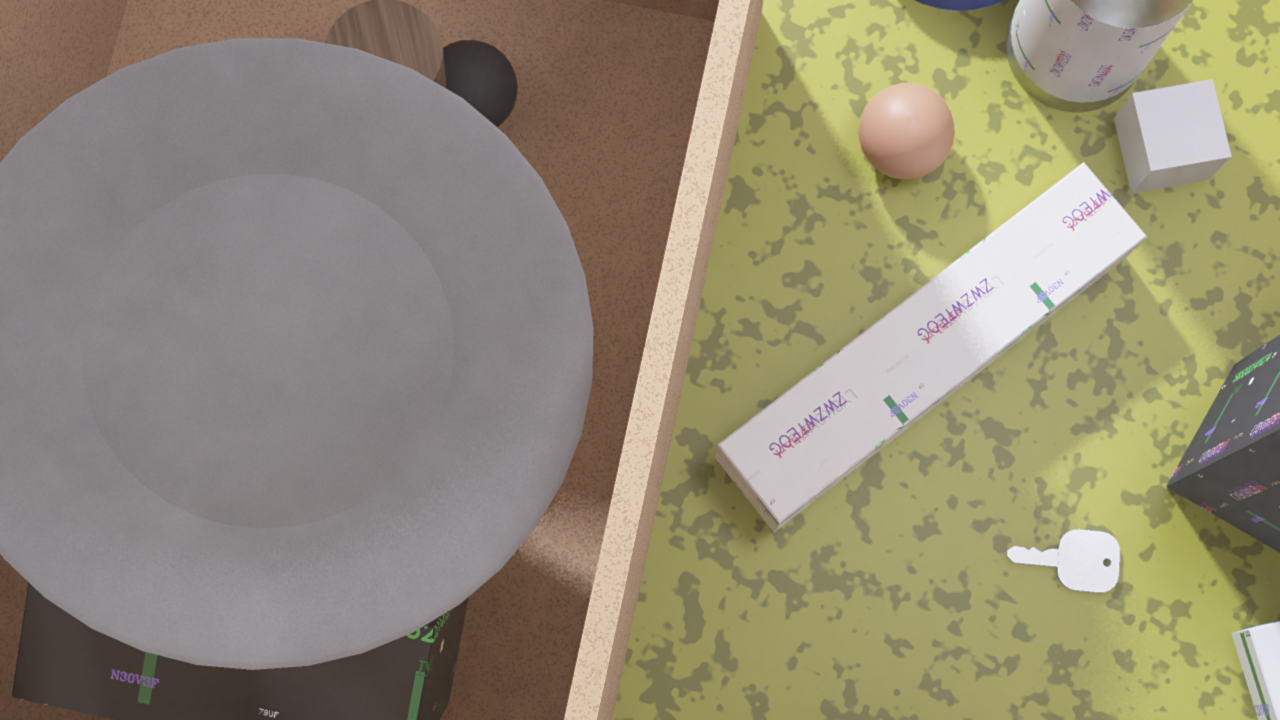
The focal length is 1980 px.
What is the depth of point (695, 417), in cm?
88.2
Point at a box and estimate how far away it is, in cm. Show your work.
Position in the image: (928, 347)
Endpoints: (742, 491), (1115, 200)
Apparent span = √((1115 - 742)² + (491 - 200)²) = 473 px
Actual span ≈ 20.7 cm
Distance from the camera = focal length × actual span / apparent span = 1980 × 20.7 / 473 = 86.7 cm
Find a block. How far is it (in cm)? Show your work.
Position in the image: (1172, 136)
Endpoints: (1120, 145), (1223, 127)
Apparent span = √((1223 - 1120)² + (145 - 127)²) = 105 px
Actual span ≈ 4.6 cm
Distance from the camera = focal length × actual span / apparent span = 1980 × 4.6 / 105 = 86.7 cm
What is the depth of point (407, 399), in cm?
70.7
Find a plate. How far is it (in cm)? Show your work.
Position in the image: (278, 353)
Endpoints: (296, 38), (296, 666)
Apparent span = 666 - 38 = 628 px
Actual span ≈ 22.3 cm
Distance from the camera = focal length × actual span / apparent span = 1980 × 22.3 / 628 = 70.3 cm
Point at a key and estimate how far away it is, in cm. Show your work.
Position in the image: (1077, 560)
Endpoints: (1006, 553), (1118, 564)
Apparent span = √((1118 - 1006)² + (564 - 553)²) = 113 px
Actual span ≈ 4.9 cm
Distance from the camera = focal length × actual span / apparent span = 1980 × 4.9 / 113 = 85.9 cm
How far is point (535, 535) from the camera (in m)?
0.870
